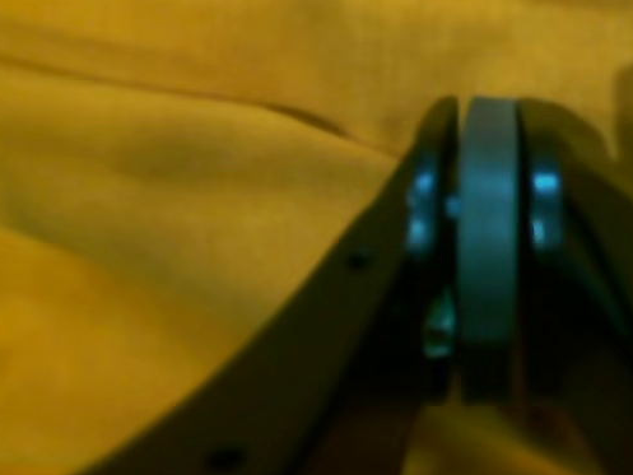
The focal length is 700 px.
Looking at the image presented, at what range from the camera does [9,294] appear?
18.4 centimetres

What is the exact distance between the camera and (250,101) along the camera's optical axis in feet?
0.465

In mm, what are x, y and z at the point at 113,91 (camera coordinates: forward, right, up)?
(154, -38, 29)

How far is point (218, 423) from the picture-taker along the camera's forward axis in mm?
65

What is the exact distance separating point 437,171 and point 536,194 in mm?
14

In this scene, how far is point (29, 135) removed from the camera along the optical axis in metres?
0.165

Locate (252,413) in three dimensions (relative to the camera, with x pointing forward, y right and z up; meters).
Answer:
(0.065, -0.005, -0.015)

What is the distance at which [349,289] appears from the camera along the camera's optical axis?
0.080 meters

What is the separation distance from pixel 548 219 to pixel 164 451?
5.1cm

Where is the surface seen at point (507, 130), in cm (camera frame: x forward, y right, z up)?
(9.3, 2.6, 1.5)

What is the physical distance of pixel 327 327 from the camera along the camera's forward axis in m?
0.075

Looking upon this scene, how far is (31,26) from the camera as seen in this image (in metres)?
0.160

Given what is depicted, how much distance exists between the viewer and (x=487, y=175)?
88 mm

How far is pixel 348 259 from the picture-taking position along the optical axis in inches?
3.36
